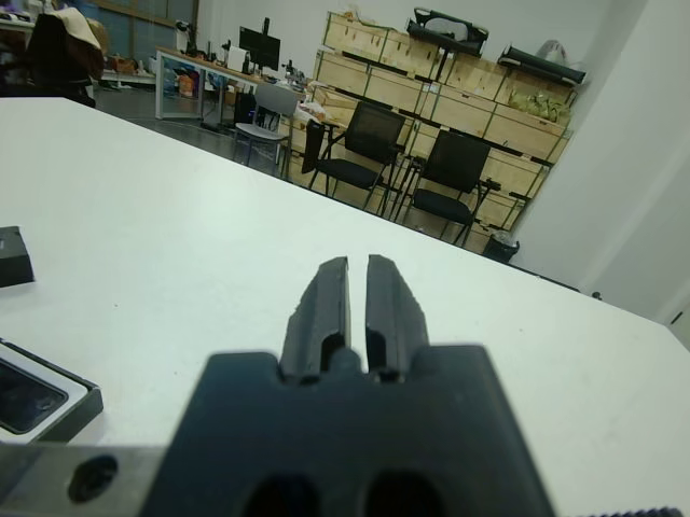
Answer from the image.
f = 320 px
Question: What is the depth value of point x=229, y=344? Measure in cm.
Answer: Point x=229, y=344 sits about 27 cm away.

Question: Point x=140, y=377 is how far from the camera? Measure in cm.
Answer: It's about 22 cm away.

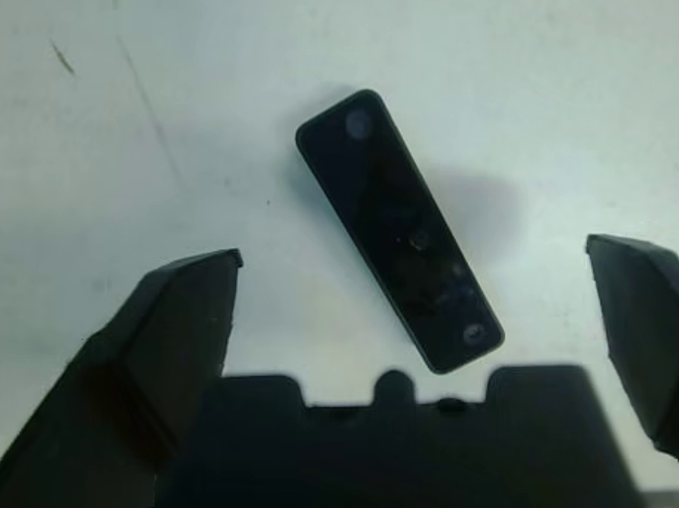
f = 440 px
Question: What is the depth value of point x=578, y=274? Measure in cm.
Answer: Point x=578, y=274 sits about 15 cm away.

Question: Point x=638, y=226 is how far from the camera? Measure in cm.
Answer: It's about 15 cm away.

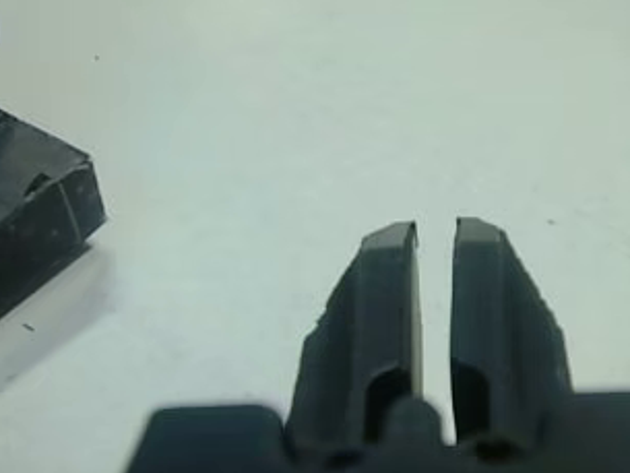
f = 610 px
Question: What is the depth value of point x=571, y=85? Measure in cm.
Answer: Point x=571, y=85 sits about 35 cm away.

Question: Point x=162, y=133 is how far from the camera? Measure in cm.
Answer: It's about 24 cm away.

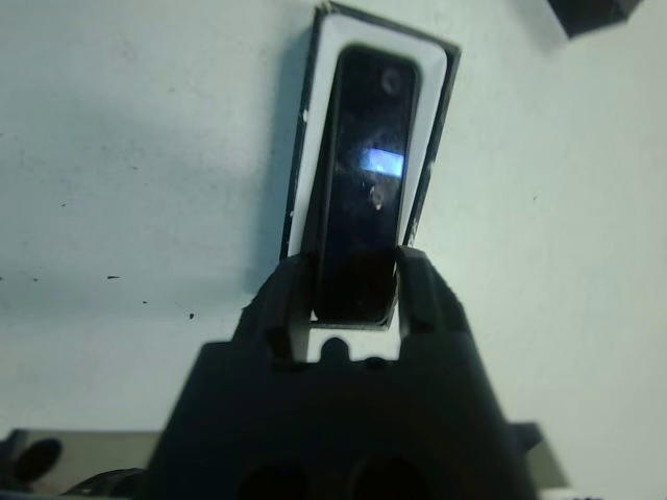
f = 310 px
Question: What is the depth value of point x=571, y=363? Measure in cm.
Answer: Point x=571, y=363 sits about 23 cm away.

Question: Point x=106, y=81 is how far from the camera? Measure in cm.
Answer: It's about 10 cm away.

